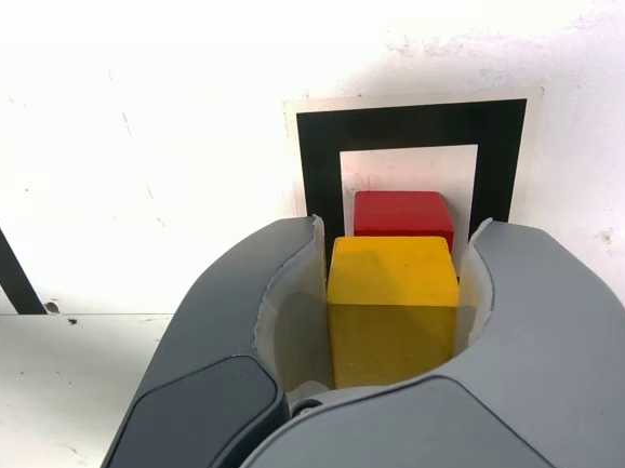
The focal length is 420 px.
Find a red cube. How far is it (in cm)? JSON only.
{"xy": [402, 212], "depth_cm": 17.7}
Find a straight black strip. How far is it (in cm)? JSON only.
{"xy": [4, 261], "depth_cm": 24.0}
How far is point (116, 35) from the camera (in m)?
0.174
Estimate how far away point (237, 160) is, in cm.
19.8
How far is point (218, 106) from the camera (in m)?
0.186
